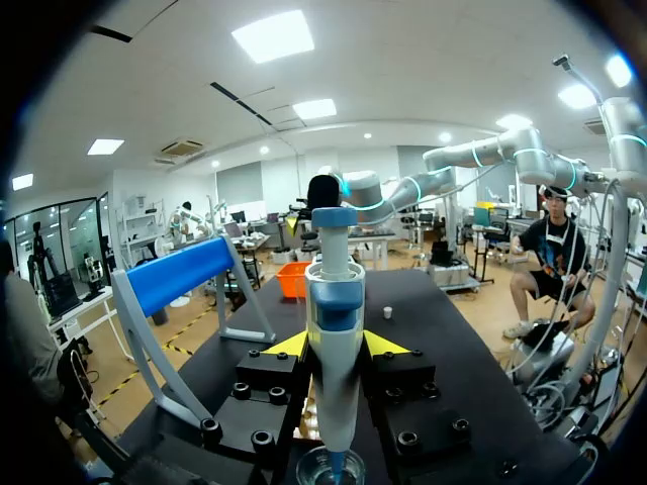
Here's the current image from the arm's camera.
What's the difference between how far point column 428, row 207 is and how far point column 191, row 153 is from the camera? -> about 163 centimeters
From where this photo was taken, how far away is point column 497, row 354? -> about 111 centimeters
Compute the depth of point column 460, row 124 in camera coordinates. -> about 322 centimeters
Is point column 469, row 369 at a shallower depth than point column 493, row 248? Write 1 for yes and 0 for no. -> 1
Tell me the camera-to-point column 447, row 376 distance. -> about 31 centimeters
